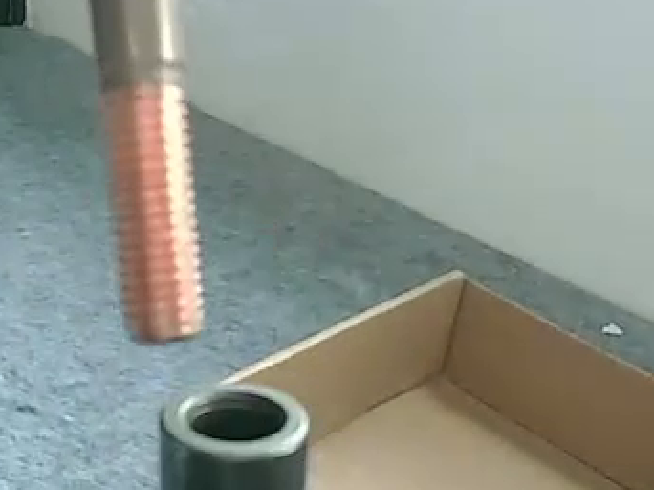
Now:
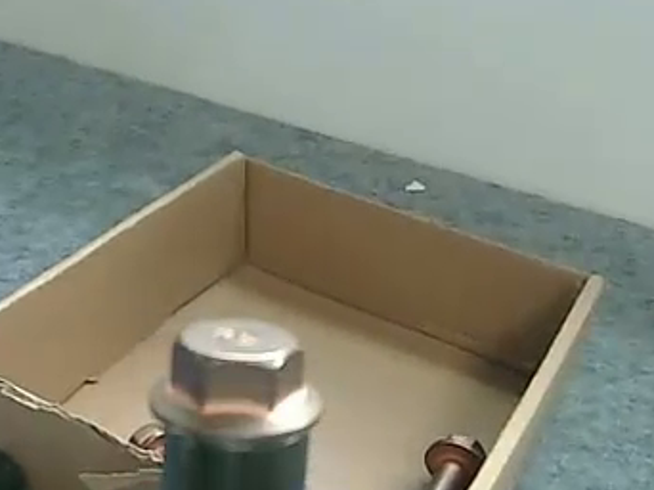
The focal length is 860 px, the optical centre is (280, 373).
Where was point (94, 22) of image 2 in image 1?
[323, 122]
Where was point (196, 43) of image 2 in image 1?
[416, 156]
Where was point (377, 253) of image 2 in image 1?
[582, 393]
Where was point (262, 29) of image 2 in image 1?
[485, 154]
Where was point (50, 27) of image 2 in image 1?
[280, 120]
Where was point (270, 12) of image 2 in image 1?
[497, 140]
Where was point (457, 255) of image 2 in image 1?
out of view
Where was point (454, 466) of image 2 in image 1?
out of view
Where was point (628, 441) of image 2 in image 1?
out of view
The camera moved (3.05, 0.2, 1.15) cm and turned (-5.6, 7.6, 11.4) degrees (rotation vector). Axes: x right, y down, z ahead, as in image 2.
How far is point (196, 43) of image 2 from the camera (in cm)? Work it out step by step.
Same point in image 1: (416, 156)
Lens distortion: small
Without the rotation = (416, 156) rotated by (5.6, -7.6, -11.4) degrees = (249, 55)
Disparity in x = 249 − 196 = 53 px
Pixels from centre = 249 − 280 = -31 px
Depth = (focal length × move right − pixels from centre × move ahead) / disparity = (860 × 3.05 − (-31) × 1.15) / 53 = (2623 − (-35.65)) / 53 = 2658.65 / 53 = 50.2 cm
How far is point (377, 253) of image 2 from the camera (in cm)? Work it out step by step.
Same point in image 1: (582, 393)
Lens distortion: small
Without the rotation = (582, 393) rotated by (5.6, -7.6, -11.4) degrees = (451, 263)
Disparity in x = 451 − 377 = 74 px
Pixels from centre = 451 − 280 = 171 px
Depth = (focal length × move right − pixels from centre × move ahead) / disparity = (860 × 3.05 − 171 × 1.15) / 74 = (2623 − 196.65) / 74 = 2426.35 / 74 = 32.8 cm
